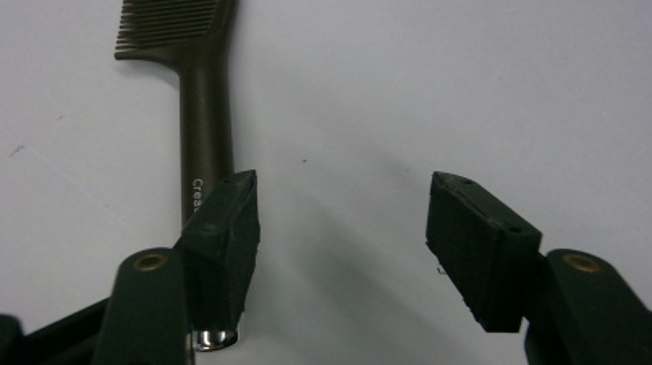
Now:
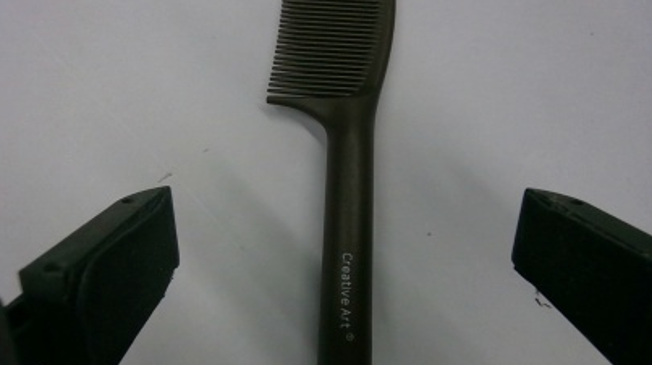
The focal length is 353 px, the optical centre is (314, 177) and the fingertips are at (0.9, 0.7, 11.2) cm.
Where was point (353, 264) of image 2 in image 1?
[206, 186]
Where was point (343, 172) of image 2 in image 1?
[192, 105]
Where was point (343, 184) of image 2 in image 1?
[193, 117]
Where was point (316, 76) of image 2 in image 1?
[163, 26]
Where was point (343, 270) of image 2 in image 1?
[195, 196]
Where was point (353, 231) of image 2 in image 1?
[204, 157]
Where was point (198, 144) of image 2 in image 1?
[50, 113]
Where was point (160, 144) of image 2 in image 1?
[10, 119]
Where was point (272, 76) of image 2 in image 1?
[120, 34]
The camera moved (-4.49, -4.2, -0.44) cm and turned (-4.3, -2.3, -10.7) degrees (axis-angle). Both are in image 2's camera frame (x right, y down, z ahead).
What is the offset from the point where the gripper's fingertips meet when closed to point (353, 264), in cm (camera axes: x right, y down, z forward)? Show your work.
Match in image 1: (206, 186)
Lens distortion: small
Corrected for the turn = (206, 186) rotated by (4.3, 2.3, 10.7) degrees = (224, 141)
Disparity in x = 224 - 353 = -129 px
Pixels from centre = 224 - 314 = -90 px
Depth = (focal length * move right - pixels from centre * move ahead) / disparity = (353 * (-4.49) - (-90) * (-0.44)) / (-129) = (-1584.97 - 39.6) / (-129) = -1624.57 / (-129) = 12.6 cm
Right of the camera = (x - centre x) * depth / focal length = (353 - 314) * 12.6 / 353 = 1.4 cm
Down from the camera = (y - centre y) * depth / focal length = (264 - 177) * 12.6 / 353 = 3.1 cm
Offset = (right, down, depth) - fingertips = (1.4, 3.1, 12.6) - (0.9, 0.7, 11.2) = (0.5, 2.4, 1.4) cm
Between the fingers? no
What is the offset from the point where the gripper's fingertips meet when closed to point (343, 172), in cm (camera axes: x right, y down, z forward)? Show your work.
Match in image 1: (192, 105)
Lens distortion: small
Corrected for the turn = (192, 105) rotated by (4.3, 2.3, 10.7) degrees = (223, 58)
Disparity in x = 223 - 343 = -120 px
Pixels from centre = 223 - 314 = -91 px
Depth = (focal length * move right - pixels from centre * move ahead) / disparity = (353 * (-4.49) - (-91) * (-0.44)) / (-120) = (-1584.97 - 40.04) / (-120) = -1625.01 / (-120) = 13.5 cm
Right of the camera = (x - centre x) * depth / focal length = (343 - 314) * 13.5 / 353 = 1.1 cm
Down from the camera = (y - centre y) * depth / focal length = (172 - 177) * 13.5 / 353 = -0.2 cm
Offset = (right, down, depth) - fingertips = (1.1, -0.2, 13.5) - (0.9, 0.7, 11.2) = (0.2, -0.9, 2.3) cm
Between the fingers? no
